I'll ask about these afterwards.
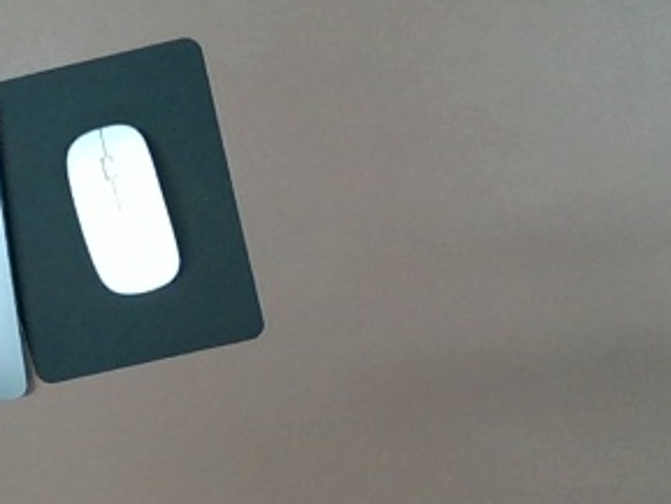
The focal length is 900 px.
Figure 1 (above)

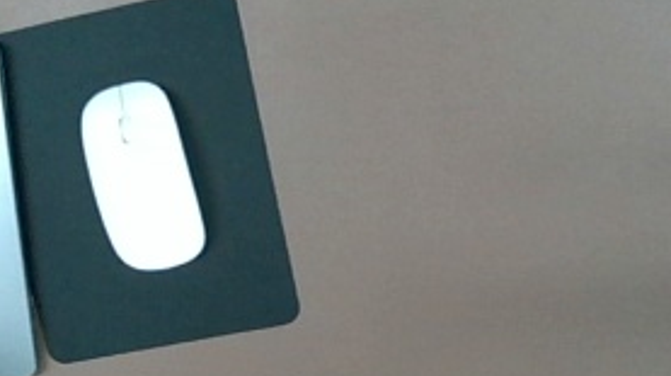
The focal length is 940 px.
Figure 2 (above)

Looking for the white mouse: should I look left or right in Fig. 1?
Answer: left
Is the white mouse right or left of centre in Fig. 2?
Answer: left
